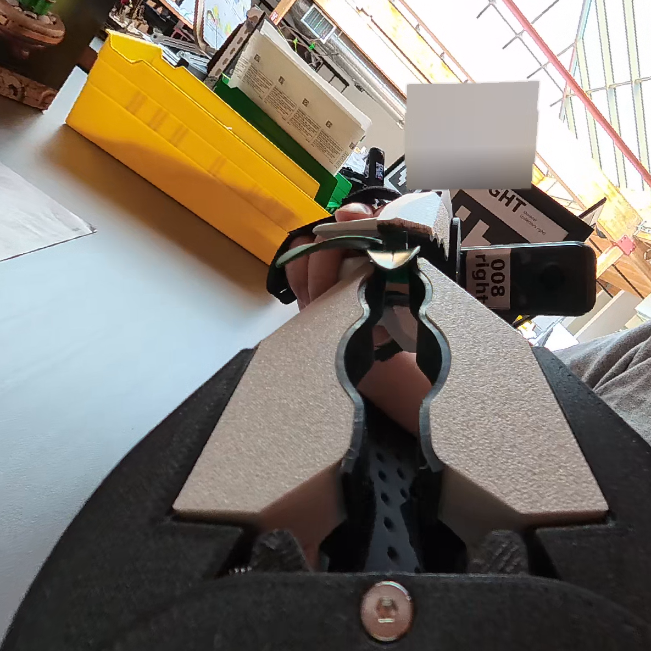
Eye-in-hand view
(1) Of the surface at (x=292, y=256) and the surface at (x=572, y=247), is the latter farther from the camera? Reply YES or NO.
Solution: YES.
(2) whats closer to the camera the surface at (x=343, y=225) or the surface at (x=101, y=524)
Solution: The surface at (x=101, y=524).
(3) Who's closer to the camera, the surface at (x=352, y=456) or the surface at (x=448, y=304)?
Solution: The surface at (x=352, y=456).
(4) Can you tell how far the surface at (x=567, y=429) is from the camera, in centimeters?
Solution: 7.1 centimeters.
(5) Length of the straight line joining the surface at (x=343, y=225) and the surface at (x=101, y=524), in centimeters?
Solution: 11.1 centimeters.
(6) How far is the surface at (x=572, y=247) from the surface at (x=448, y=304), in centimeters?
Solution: 17.9 centimeters.
